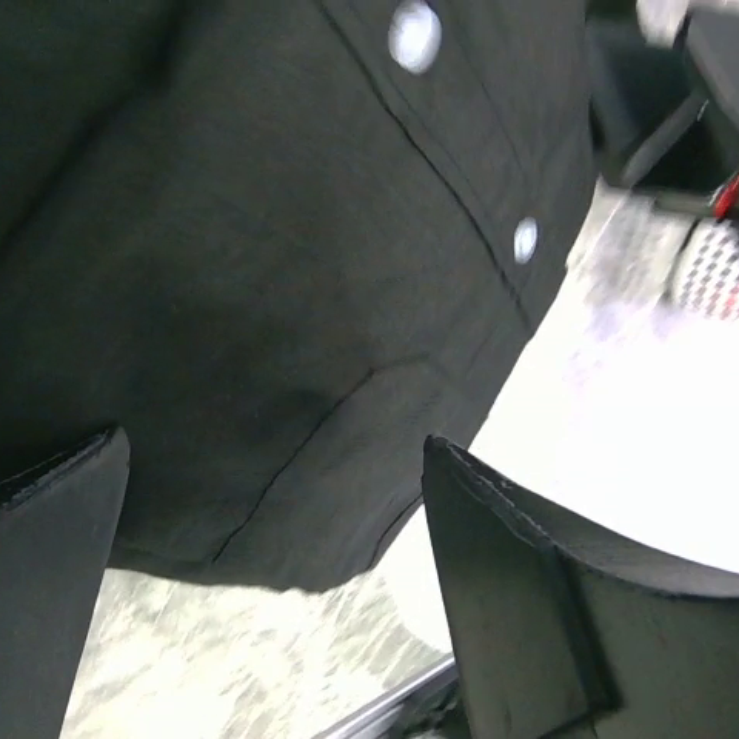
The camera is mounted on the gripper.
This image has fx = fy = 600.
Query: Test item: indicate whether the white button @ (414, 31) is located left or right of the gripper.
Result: Looks like right.
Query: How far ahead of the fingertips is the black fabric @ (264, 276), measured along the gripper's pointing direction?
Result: I'd say 1 inch.
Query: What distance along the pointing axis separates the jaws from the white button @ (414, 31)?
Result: Approx. 2 inches.
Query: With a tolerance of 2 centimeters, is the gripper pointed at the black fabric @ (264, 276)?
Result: Nope.
